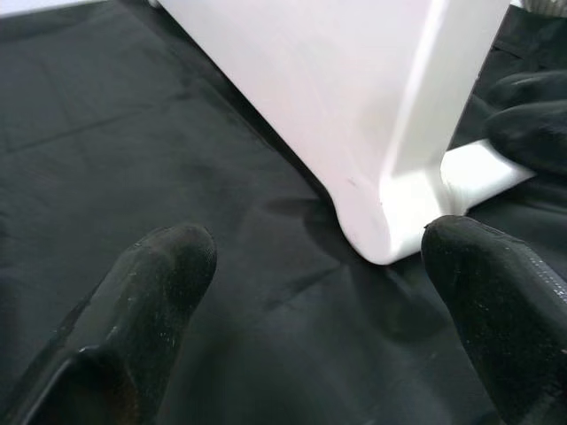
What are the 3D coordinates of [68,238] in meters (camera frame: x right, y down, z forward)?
(-0.127, 0.016, 0.209)

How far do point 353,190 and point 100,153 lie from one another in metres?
0.191

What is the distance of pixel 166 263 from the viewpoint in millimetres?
75

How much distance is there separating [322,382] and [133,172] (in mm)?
184

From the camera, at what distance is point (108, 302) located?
0.204 feet

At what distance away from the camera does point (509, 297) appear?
6.7cm

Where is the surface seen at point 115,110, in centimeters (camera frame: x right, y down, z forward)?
(-14.1, -8.3, 29.6)

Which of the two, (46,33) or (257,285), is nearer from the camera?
(257,285)

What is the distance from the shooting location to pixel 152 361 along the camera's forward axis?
66 mm

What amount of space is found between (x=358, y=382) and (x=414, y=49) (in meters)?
0.128

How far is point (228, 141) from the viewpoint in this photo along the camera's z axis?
267 millimetres

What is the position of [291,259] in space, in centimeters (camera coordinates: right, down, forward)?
(0.3, 2.6, 19.2)

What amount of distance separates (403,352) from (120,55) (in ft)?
1.190

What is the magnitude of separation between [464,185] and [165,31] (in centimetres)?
34.1

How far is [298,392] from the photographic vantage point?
0.146 m

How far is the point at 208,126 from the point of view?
0.922 ft

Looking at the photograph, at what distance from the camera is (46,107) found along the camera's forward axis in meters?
0.297

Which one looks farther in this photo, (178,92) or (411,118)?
(178,92)

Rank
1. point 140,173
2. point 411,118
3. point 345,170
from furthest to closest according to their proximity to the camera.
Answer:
point 140,173 > point 345,170 > point 411,118

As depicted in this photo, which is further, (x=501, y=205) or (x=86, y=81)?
(x=86, y=81)

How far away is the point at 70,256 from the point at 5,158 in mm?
119

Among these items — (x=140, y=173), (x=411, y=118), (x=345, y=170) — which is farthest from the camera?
(x=140, y=173)

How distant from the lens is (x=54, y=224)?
21.7cm
